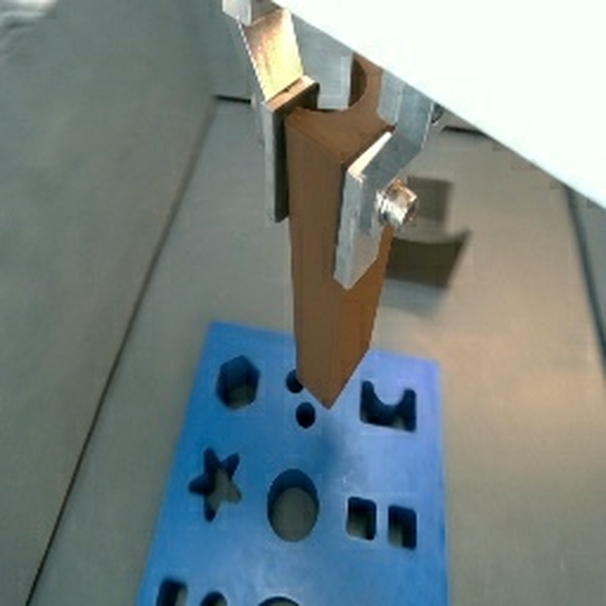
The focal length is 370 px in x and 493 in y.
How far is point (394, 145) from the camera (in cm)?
10.0
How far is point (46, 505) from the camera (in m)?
0.333
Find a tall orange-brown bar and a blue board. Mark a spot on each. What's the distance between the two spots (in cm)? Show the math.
Tall orange-brown bar: pixel (332, 323), depth ~ 18.0 cm
Blue board: pixel (273, 493), depth ~ 32.2 cm
Difference across the image ~ 12.2 cm
Depth difference = 32.2 - 18.0 = 14.2 cm
Distance = sqrt(difference across the image**2 + depth difference**2) = sqrt(12.2**2 + 14.2**2) = 18.7 cm
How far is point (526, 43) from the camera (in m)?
0.063
